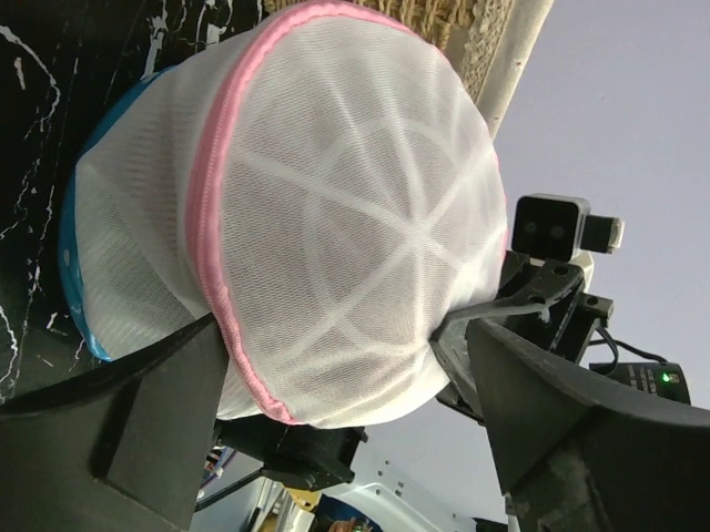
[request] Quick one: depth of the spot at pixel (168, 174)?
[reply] about 14.1 cm
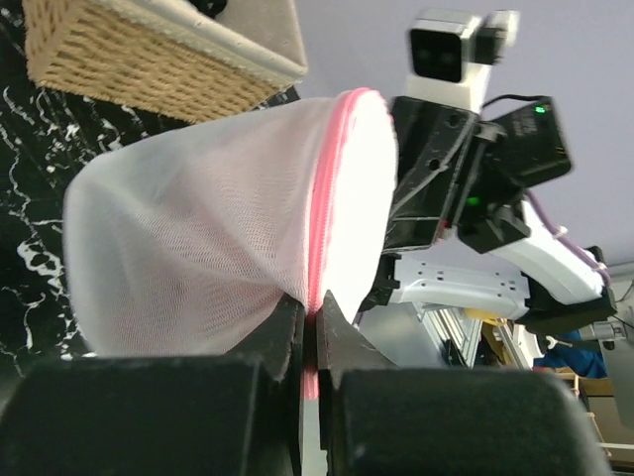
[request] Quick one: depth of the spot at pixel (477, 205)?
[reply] about 37.0 cm
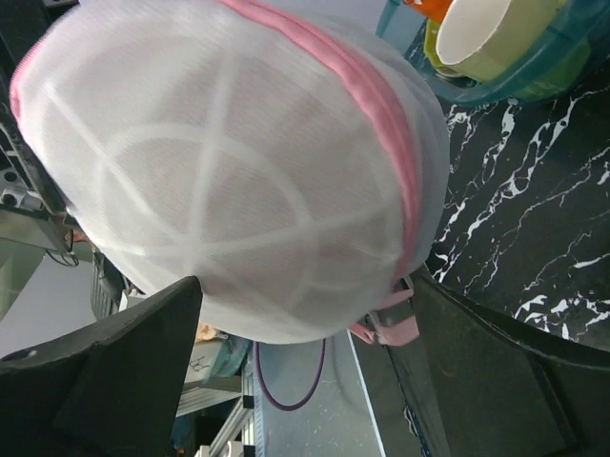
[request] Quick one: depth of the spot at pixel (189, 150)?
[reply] about 12.6 cm
